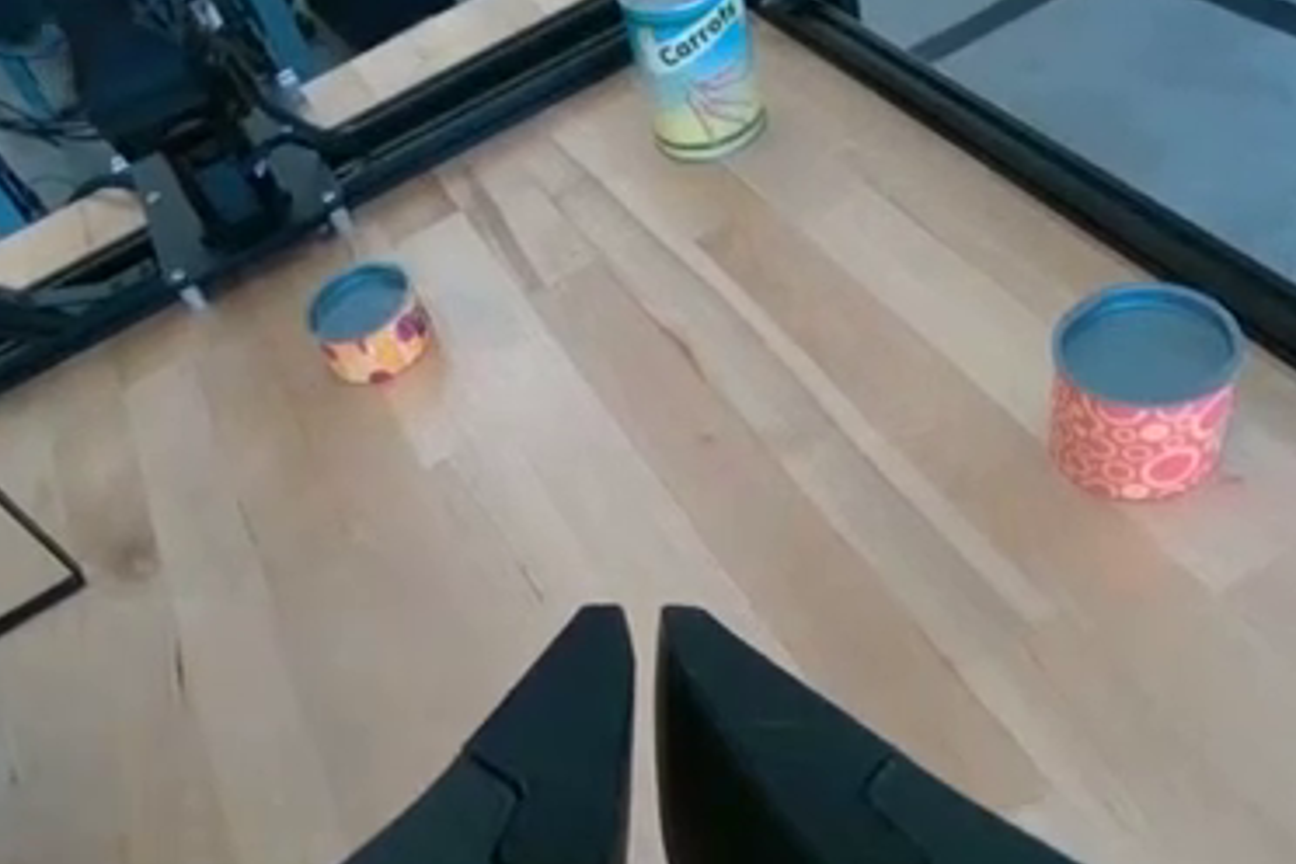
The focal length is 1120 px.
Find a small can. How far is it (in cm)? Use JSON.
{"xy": [371, 322], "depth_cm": 60.8}
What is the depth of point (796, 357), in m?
0.54
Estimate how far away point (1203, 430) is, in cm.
41.4
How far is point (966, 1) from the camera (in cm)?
221.9
